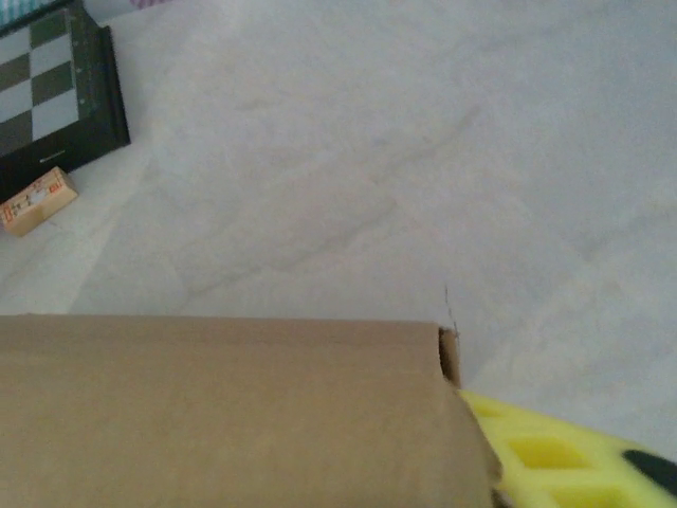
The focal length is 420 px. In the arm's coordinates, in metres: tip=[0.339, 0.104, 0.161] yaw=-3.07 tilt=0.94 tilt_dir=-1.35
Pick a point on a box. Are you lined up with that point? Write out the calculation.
Box: at (53, 191)
Going straight down, the gripper lands at: (394, 442)
Offset right in the image ~ -0.265 m
Offset up in the image ~ 0.190 m
Image right, in the arm's axes = (cos(yaw), sin(yaw)) = (cos(-3.07), sin(-3.07)) = (-0.997, -0.072)
Image up, in the arm's axes = (-sin(yaw), cos(yaw)) = (0.072, -0.997)
Move = offset right * image right + offset up * image up = -0.265 * (-0.997, -0.072) + 0.190 * (0.072, -0.997) = (0.278, -0.170) m
Target = tip + move = (0.339, 0.104) + (0.278, -0.170) = (0.617, -0.066) m
Distance to move = sqrt(0.278**2 + (-0.170)**2) = 0.326 m
Lined up (within 0.02 m)? 0.326 >= 0.02, so no
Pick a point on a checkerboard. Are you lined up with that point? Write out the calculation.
Checkerboard: at (38, 79)
Going straight down, the gripper lands at: (394, 442)
Offset right in the image ~ -0.286 m
Offset up in the image ~ 0.290 m
Image right, in the arm's axes = (cos(yaw), sin(yaw)) = (cos(-3.07), sin(-3.07)) = (-0.997, -0.072)
Image up, in the arm's axes = (-sin(yaw), cos(yaw)) = (0.072, -0.997)
Move = offset right * image right + offset up * image up = -0.286 * (-0.997, -0.072) + 0.290 * (0.072, -0.997) = (0.306, -0.269) m
Target = tip + move = (0.339, 0.104) + (0.306, -0.269) = (0.645, -0.165) m
Distance to move = sqrt(0.306**2 + (-0.269)**2) = 0.407 m
Lined up (within 0.02 m)? 0.407 >= 0.02, so no
